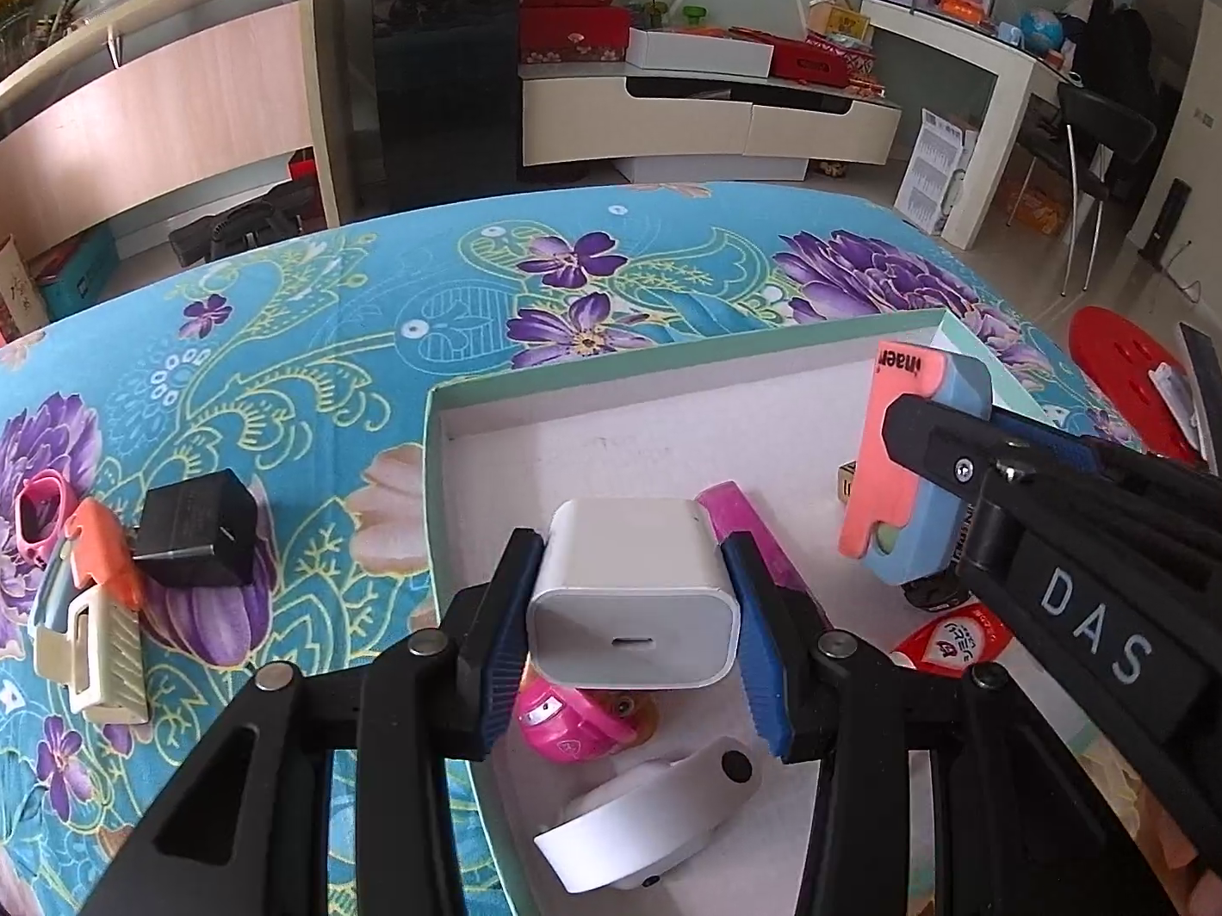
Would it be accurate to say the white USB charger is farther from the camera than the black adapter? No.
Does the white USB charger sit sideways between the black adapter and the image's left edge? No.
If the arm on the image's right takes whichever of the two is further right, which does it take, the black adapter or the white USB charger? The white USB charger.
Which of the white USB charger or the black adapter could a straight wire from the camera reach only using the longer length? The black adapter.
